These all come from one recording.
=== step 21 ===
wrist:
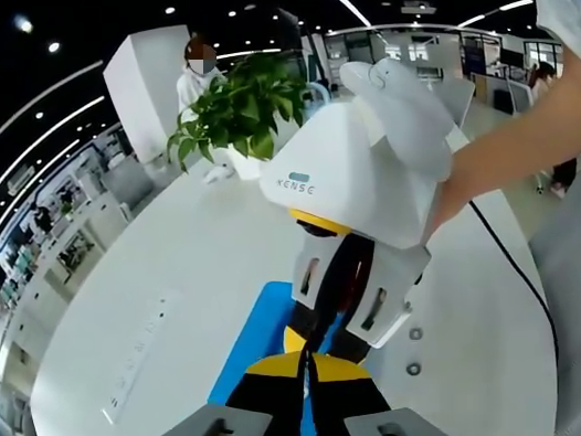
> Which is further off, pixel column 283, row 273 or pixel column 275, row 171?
pixel column 283, row 273
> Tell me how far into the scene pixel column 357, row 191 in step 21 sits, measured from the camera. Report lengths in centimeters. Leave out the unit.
9.4
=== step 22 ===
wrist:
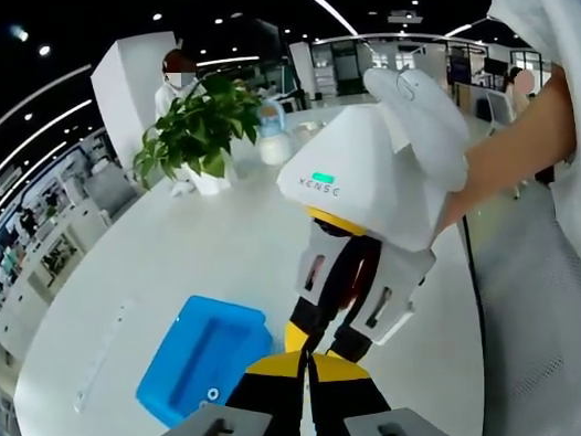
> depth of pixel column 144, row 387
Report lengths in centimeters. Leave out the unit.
18.4
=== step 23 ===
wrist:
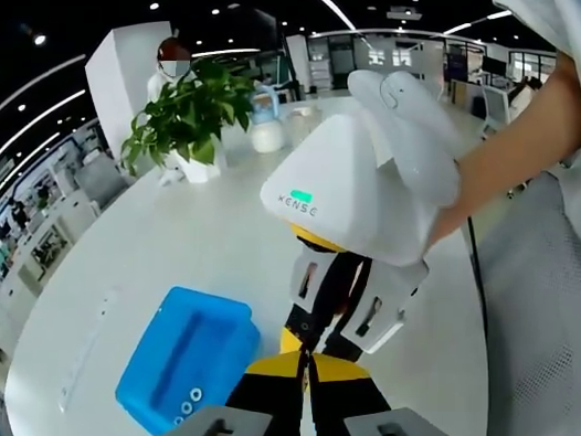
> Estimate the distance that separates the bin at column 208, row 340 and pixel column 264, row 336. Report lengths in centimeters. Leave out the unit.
7.6
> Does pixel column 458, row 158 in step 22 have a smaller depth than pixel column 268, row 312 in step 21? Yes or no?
Yes
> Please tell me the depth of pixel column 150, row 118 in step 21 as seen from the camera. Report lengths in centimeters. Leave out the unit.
211.1
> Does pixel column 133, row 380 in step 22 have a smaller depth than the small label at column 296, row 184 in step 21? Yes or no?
No
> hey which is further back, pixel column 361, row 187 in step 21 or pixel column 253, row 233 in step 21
pixel column 253, row 233 in step 21
